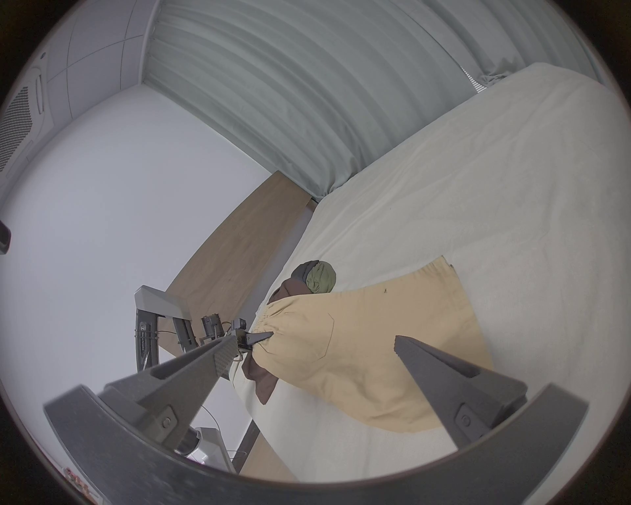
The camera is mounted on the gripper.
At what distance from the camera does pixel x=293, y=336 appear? 14.6 inches.
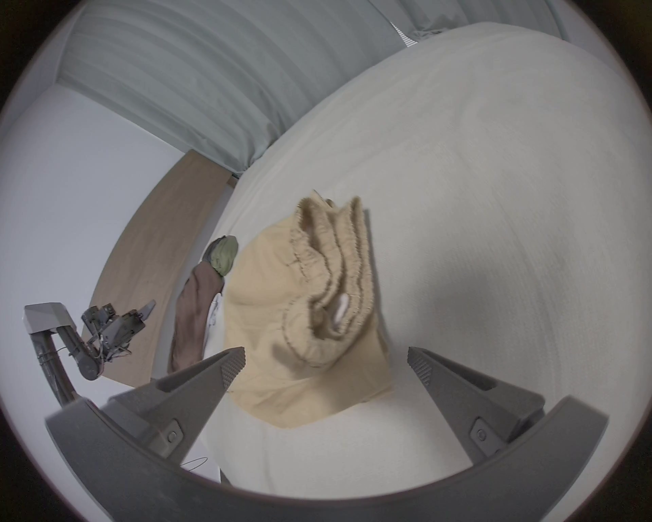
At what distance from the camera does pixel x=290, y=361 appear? 4.2 inches.
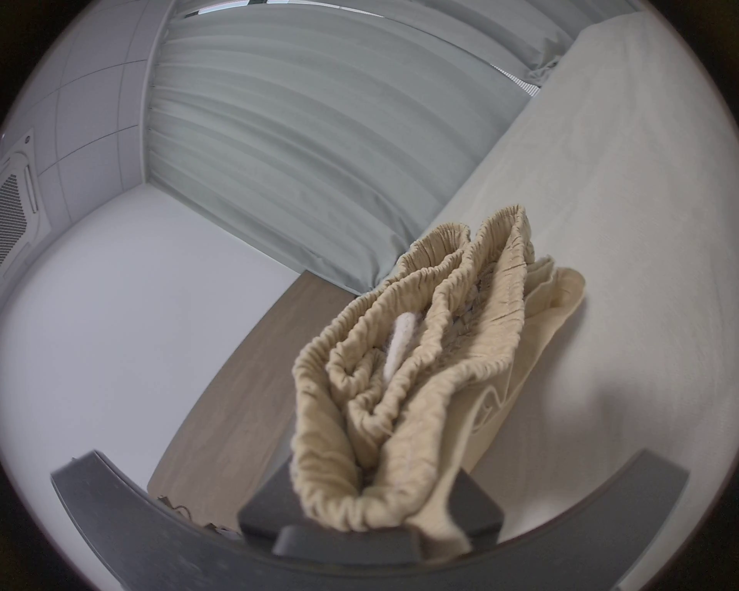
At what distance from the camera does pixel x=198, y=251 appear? 43.4 inches.
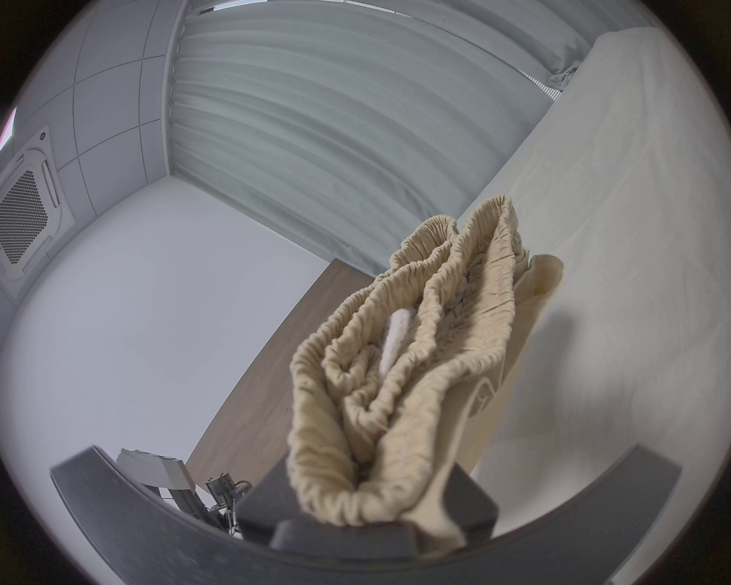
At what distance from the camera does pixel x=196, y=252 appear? 42.2 inches.
